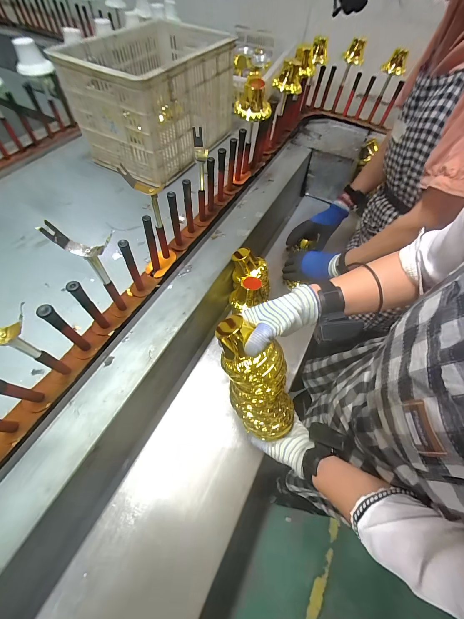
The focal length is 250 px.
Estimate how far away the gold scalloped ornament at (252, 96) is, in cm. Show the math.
Endpoints: (254, 75), (254, 122)
True span ≈ 11.1 cm
Span in the image = 122 − 75 = 47 px
Distance from the camera = focal length × true span / span in the image = 250 × 11.1 / 47 = 59.0 cm
